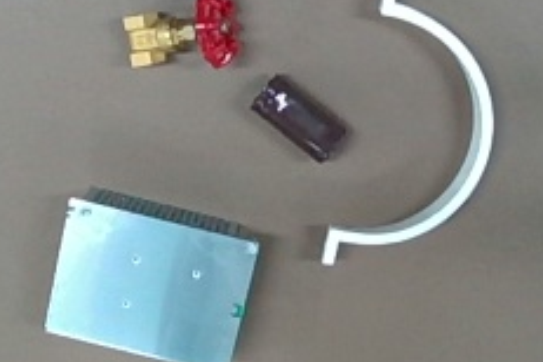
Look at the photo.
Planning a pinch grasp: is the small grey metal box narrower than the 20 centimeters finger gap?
yes
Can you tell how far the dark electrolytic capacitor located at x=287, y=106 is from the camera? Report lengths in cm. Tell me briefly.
The distance between the lens and the dark electrolytic capacitor located at x=287, y=106 is 59.9 centimeters.
